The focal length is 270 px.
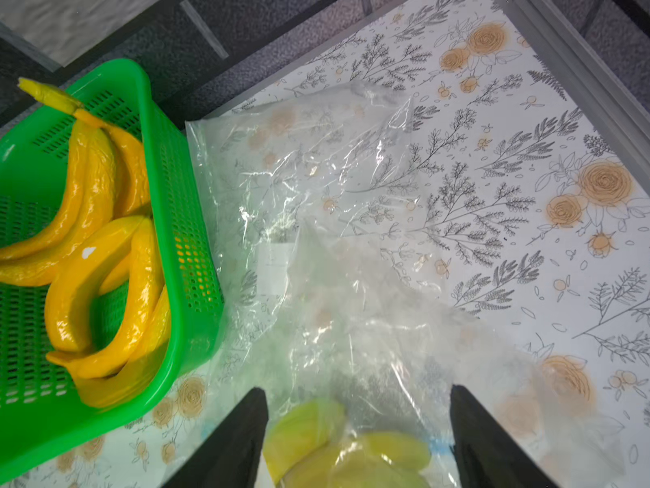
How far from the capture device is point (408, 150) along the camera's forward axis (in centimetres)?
29.9

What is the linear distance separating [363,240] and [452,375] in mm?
146

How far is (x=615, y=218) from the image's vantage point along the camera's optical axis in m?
0.21

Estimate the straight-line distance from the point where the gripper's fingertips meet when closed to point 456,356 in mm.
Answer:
182

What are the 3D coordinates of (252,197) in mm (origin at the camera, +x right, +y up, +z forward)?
(-90, 55, 360)

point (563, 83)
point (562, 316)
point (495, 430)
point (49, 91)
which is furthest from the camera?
point (49, 91)

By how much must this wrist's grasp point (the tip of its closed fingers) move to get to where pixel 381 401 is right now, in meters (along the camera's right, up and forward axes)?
(0.043, -0.085, 0.155)

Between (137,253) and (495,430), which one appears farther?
(137,253)

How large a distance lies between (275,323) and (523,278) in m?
0.25

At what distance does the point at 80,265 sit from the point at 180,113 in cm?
25.1

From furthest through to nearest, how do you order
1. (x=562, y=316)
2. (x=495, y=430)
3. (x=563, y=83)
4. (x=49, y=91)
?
1. (x=49, y=91)
2. (x=563, y=83)
3. (x=562, y=316)
4. (x=495, y=430)

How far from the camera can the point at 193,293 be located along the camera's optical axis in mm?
280

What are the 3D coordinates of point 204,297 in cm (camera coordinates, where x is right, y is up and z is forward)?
(-12.2, -5.2, 29.8)

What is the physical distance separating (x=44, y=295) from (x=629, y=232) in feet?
2.09

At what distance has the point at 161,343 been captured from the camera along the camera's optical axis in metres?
0.31

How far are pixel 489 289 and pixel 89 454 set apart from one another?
0.49 m

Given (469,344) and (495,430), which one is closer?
(495,430)

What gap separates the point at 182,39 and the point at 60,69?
0.15 meters

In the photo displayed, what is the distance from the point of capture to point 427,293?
256 mm

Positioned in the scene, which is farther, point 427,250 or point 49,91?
point 49,91

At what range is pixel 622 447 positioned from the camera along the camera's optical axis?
17.9 cm

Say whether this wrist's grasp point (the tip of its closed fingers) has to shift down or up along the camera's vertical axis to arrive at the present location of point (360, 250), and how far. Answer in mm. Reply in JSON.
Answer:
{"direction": "up", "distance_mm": 45}

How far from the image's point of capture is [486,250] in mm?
246

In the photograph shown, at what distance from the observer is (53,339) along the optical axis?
13.71 inches

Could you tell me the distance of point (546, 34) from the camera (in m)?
0.29

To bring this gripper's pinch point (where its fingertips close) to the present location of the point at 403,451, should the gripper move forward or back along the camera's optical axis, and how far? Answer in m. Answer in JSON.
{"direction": "forward", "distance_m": 0.124}

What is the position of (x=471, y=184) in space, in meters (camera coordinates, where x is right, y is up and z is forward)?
(0.151, 0.057, 0.265)
